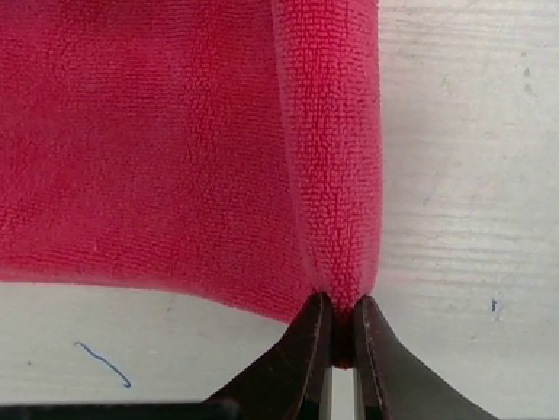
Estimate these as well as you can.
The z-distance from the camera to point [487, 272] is 18.5 centimeters.
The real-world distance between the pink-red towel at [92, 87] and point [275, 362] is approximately 11.1 centimeters.
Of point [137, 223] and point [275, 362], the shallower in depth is point [275, 362].
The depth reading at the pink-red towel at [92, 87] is 17.4 centimeters.
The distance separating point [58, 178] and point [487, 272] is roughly 13.9 centimeters.
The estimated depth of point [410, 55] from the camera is 17.4 centimeters.
